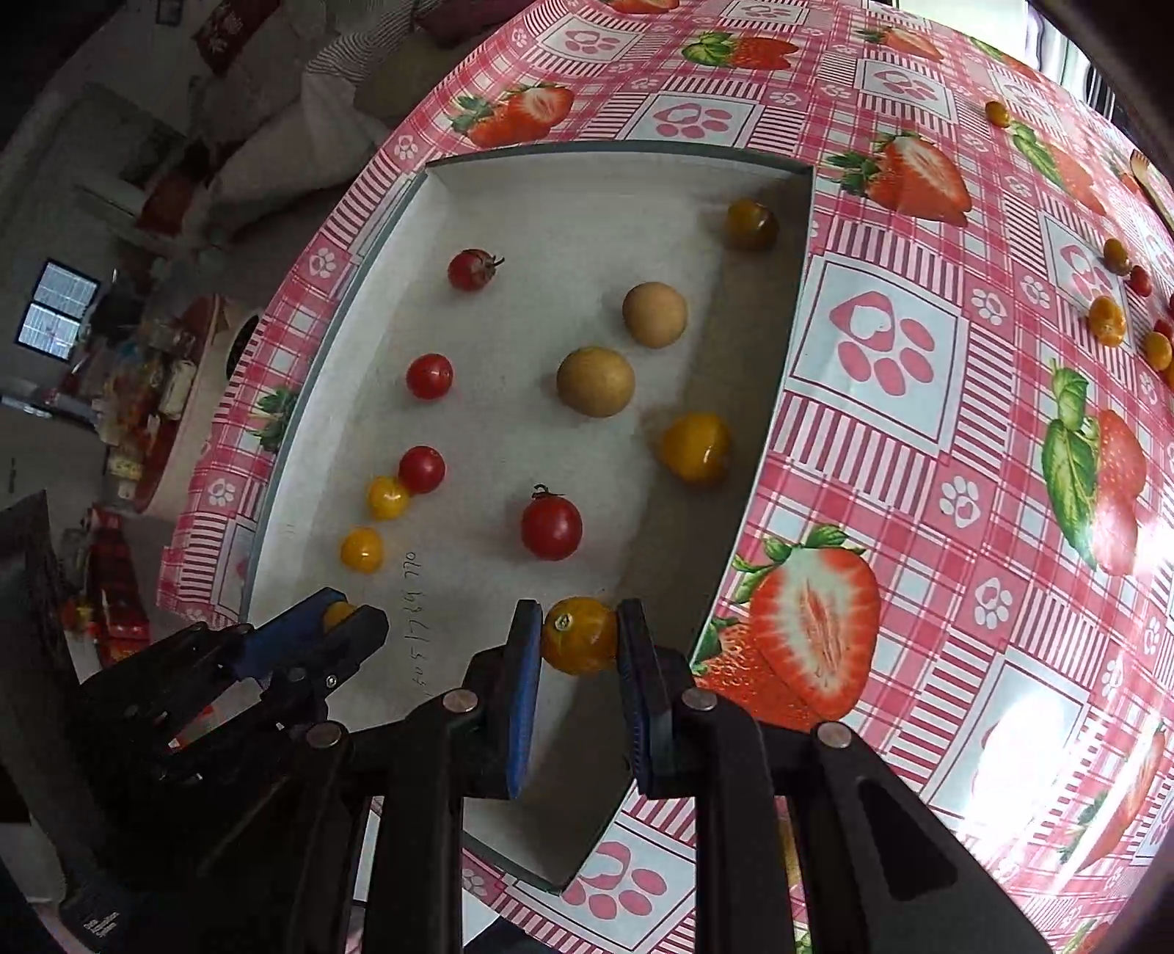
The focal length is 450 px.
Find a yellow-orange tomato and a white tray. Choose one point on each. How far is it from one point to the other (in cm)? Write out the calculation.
Yellow-orange tomato: pixel (580, 627), depth ≈ 11.2 cm
White tray: pixel (585, 223), depth ≈ 18.8 cm
Gap in the image plane ≈ 16.5 cm
Depth gap = 18.8 − 11.2 = 7.6 cm
Straight-line distance = √(gap in the image plane² + depth gap²) = √(16.5² + 7.6²) = 18.2 cm
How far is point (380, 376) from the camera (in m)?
0.217
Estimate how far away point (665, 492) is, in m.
0.155
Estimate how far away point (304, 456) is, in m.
0.205
